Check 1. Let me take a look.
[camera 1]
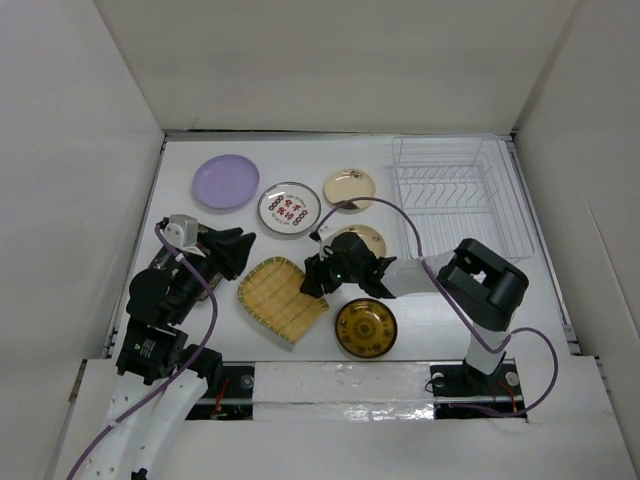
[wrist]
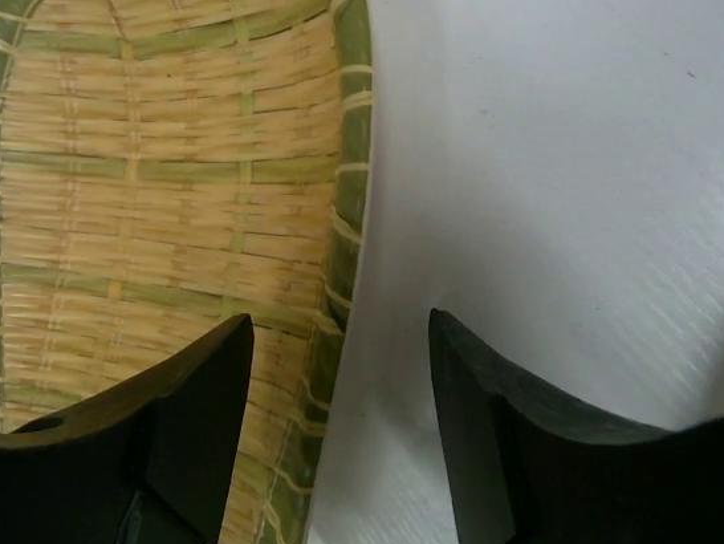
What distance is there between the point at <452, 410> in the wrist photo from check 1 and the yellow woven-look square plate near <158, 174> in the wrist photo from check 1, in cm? about 13.8 cm
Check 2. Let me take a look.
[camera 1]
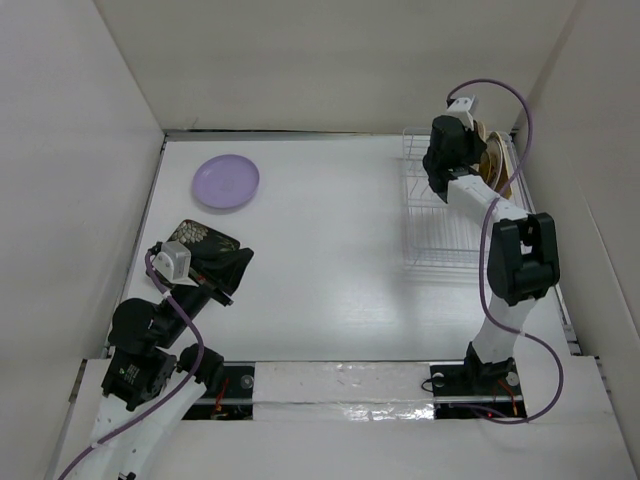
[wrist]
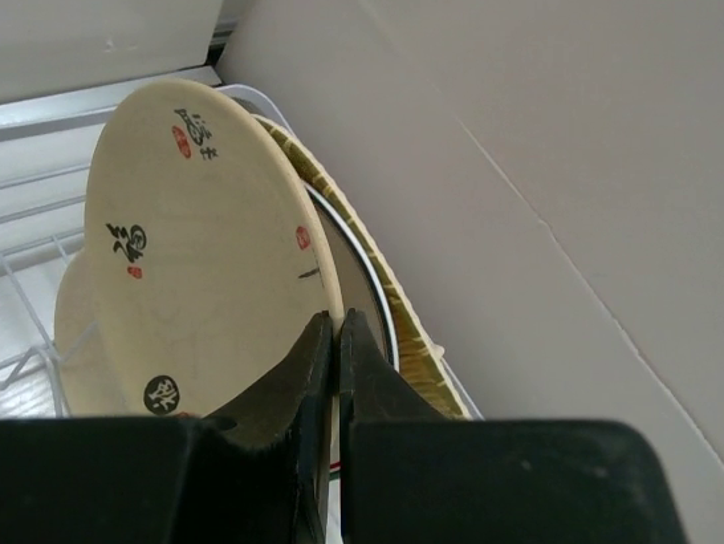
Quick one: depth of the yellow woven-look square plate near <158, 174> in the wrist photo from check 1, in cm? about 19.2 cm
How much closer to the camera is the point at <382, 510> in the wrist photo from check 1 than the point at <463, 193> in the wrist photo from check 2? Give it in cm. 23.7 cm
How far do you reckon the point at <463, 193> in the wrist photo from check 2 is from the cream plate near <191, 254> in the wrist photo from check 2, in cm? about 26.4 cm
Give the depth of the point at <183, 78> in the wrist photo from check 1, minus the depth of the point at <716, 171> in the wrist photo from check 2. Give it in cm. -10.8 cm
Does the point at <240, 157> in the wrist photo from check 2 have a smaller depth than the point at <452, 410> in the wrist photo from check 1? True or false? false
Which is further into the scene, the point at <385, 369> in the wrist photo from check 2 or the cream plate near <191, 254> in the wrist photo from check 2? the cream plate near <191, 254> in the wrist photo from check 2
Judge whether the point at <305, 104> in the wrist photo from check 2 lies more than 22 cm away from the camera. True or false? true
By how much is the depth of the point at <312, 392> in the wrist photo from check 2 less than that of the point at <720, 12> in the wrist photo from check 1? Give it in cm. 3.6 cm
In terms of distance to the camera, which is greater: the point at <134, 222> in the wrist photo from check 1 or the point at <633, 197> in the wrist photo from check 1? the point at <134, 222> in the wrist photo from check 1
